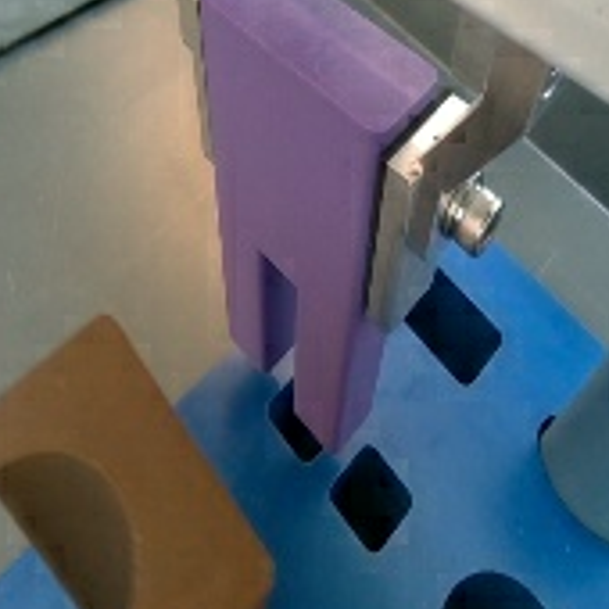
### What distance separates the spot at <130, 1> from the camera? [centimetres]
Looks like 37.8 cm.

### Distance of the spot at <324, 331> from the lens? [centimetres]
Estimated at 14.9 cm.

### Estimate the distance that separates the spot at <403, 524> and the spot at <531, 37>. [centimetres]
14.7 cm or so.

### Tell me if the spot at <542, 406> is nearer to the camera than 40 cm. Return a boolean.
true

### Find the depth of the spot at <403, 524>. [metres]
0.194 m from the camera.

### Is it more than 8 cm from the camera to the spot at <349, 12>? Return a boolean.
true

